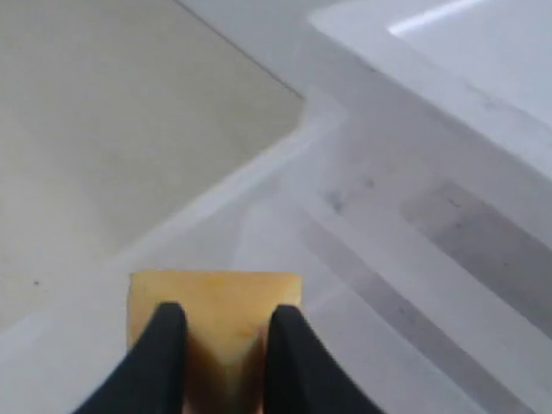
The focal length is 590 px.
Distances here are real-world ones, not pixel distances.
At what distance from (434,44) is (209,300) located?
117mm

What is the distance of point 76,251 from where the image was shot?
38.9 centimetres

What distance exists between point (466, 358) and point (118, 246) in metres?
0.256

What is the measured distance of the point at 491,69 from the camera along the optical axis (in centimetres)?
18.2

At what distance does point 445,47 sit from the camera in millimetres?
186

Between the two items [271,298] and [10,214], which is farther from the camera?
[10,214]

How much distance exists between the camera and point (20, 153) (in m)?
0.445

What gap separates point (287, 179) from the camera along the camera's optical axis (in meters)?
0.219

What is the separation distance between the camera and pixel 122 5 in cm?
63.4

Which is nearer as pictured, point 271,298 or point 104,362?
point 271,298

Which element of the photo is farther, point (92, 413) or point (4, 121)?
point (4, 121)

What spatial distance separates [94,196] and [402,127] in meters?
0.309

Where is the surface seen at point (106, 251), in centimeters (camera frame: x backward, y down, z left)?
(-39.3, 3.0, 11.5)

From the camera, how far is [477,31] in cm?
19.9

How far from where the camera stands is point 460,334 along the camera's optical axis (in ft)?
0.694

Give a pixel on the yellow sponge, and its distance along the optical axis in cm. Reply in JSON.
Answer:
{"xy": [216, 290], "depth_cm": 11.5}

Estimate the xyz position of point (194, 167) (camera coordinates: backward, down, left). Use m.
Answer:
(-0.467, -0.032, 0.065)
